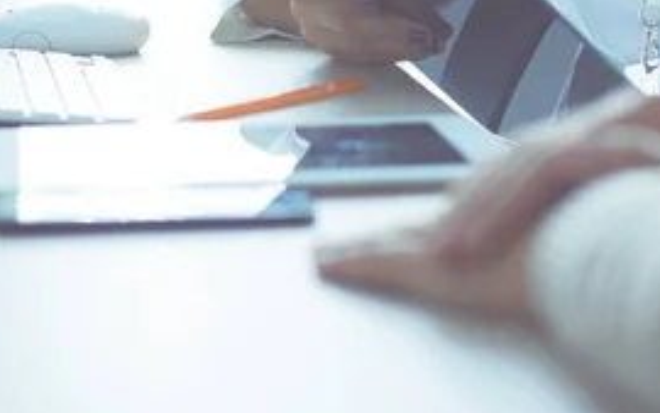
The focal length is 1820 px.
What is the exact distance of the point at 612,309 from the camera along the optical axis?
1.95 feet

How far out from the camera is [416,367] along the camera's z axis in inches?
25.7

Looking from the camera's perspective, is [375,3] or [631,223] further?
[375,3]

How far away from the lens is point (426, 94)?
1.23m

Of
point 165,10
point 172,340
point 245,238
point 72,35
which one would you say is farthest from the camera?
point 165,10

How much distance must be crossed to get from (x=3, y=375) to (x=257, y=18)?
855 mm

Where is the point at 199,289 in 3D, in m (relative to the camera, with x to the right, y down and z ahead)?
(-0.05, 0.03, 0.76)

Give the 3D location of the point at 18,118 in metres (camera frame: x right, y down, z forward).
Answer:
(-0.19, -0.05, 1.10)

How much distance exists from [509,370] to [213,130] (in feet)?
1.43

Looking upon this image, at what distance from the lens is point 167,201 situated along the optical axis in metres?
0.89

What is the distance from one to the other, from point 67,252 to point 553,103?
1.23 feet

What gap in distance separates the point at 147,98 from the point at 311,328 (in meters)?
0.53

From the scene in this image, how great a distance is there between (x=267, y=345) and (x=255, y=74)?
0.65 metres

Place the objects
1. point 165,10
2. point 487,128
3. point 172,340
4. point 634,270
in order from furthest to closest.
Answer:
point 165,10, point 487,128, point 172,340, point 634,270

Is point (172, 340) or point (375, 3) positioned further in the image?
point (375, 3)

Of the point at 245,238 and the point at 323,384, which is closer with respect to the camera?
the point at 323,384

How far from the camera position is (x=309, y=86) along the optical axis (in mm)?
1245

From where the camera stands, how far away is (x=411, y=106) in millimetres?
1188

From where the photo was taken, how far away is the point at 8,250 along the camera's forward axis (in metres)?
0.83

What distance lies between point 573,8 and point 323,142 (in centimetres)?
57

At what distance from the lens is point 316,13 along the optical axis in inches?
52.9

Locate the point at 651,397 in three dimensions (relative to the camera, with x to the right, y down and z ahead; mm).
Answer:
(102, 60, 585)

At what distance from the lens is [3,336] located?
701 mm
